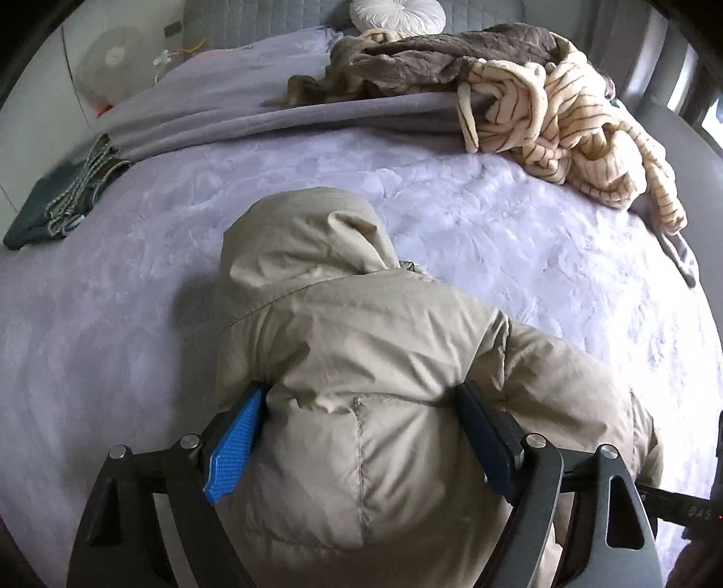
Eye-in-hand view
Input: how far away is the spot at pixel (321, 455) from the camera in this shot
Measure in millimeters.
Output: The spot at pixel (321, 455) appears at a camera distance of 81 millimeters.
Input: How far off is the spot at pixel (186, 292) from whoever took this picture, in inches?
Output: From the lens, the spot at pixel (186, 292) is about 7.7 inches away.
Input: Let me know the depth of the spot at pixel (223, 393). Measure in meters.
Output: The distance between the lens and the spot at pixel (223, 393) is 0.112 meters.
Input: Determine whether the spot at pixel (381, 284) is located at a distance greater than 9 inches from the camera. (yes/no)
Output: no
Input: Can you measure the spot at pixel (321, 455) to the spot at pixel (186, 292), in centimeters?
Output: The distance separating the spot at pixel (321, 455) and the spot at pixel (186, 292) is roughly 18.3 centimeters.
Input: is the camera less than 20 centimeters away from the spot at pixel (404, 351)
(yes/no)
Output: yes
